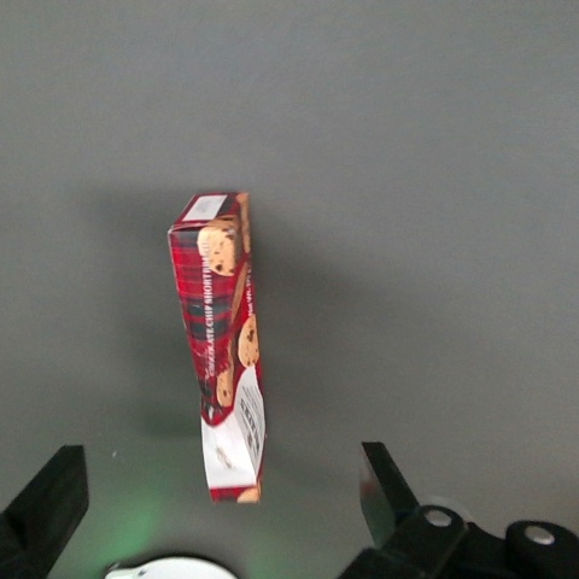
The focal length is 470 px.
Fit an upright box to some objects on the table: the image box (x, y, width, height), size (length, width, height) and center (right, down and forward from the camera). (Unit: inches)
- red cookie box: [169, 192, 96, 311]; [9.2, 1.8, 3.5]; [-1.8, 1.9, 14.0] in

